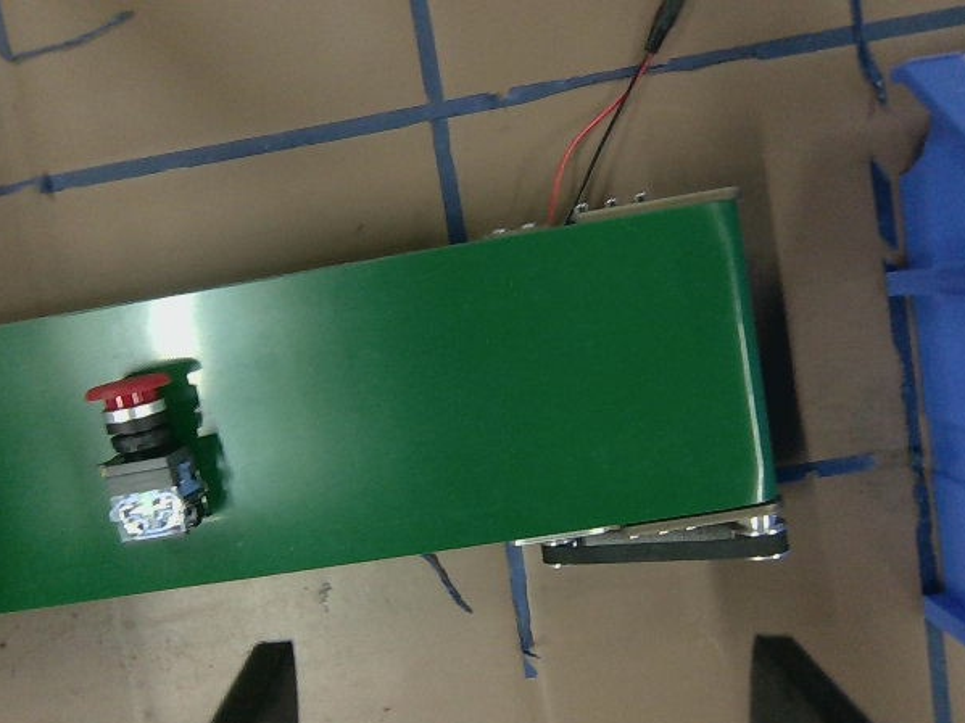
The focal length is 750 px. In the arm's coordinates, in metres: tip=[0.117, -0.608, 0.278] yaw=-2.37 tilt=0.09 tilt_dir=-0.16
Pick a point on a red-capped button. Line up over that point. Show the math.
Red-capped button: pixel (136, 390)
Where the gripper would land: (511, 482)
Error right in the picture ~ -0.182 m
Error up in the picture ~ 0.051 m
Picture right, in the arm's axes = (cos(yaw), sin(yaw)) = (cos(-2.37), sin(-2.37)) = (-0.717, -0.697)
Picture up, in the arm's axes = (-sin(yaw), cos(yaw)) = (0.697, -0.717)
Move = error right * picture right + error up * picture up = -0.182 * (-0.717, -0.697) + 0.051 * (0.697, -0.717) = (0.166, 0.090) m
Target = tip + move = (0.117, -0.608) + (0.166, 0.090) = (0.283, -0.518) m
Length of the move = sqrt(0.166**2 + 0.090**2) = 0.189 m
Already lined up (within 0.02 m)? 0.189 >= 0.02, so no
